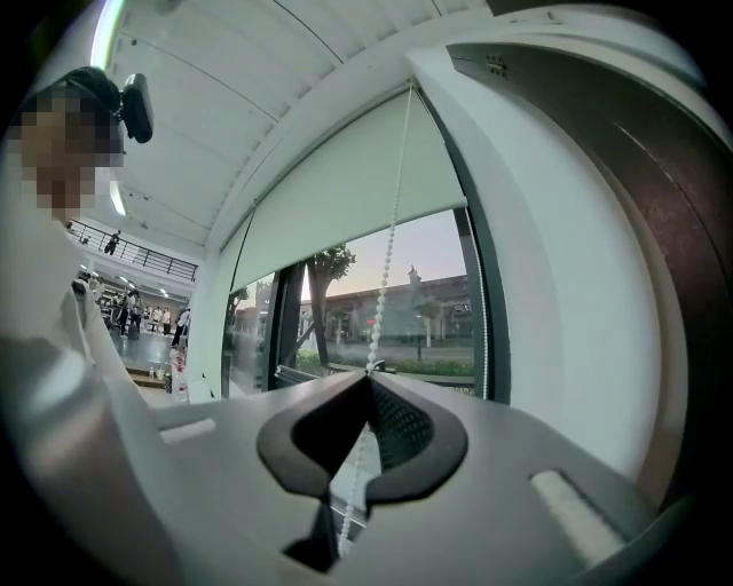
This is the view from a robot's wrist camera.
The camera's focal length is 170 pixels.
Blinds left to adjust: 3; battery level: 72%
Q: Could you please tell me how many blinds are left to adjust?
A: There are 3 blinds left to adjust.
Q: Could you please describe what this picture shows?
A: A gripper is held up to a beaded cord hanging by a window with a partly lowered blind, while a person with a blurred face stands at the left and others are in the large room behind.
Q: Depth estimate for the pale roller blind at (345, 196), please. In centimetres, please.
A: In this image, the depth of the pale roller blind at (345, 196) is roughly 60.4 cm.
Q: Say which is more distant from the camera: the spot at (347, 184) or the spot at (280, 317).
A: For the spot at (347, 184) versus the spot at (280, 317), the deeper object is the spot at (280, 317).
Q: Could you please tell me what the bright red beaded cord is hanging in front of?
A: The beaded cord is white, not red; it hangs in front of a window.
Q: Next: depth of the spot at (276, 267) minus depth of the spot at (397, 152). In centimetres, please.
A: Relative to the camera, the spot at (276, 267) is deeper than the spot at (397, 152) by 24.2 cm.
